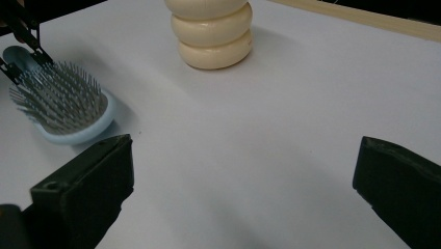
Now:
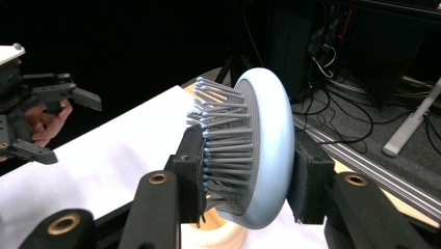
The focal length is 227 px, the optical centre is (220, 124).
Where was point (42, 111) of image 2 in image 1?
out of view
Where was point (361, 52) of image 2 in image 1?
out of view
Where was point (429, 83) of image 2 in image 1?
out of view
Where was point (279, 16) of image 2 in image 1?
out of view
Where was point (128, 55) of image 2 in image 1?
out of view
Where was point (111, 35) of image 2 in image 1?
out of view
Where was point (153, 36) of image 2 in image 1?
out of view
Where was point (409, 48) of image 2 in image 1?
out of view
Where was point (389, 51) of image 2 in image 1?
out of view
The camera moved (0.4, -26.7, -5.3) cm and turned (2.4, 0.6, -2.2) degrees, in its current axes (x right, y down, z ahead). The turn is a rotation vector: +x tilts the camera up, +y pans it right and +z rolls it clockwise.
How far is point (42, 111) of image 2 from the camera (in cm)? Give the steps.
In image 1: out of view, so can't triangulate
Depth by eye ~ 33.0 cm
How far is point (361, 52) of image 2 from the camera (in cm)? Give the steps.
In image 1: out of view, so can't triangulate
Depth by eye ~ 145.6 cm
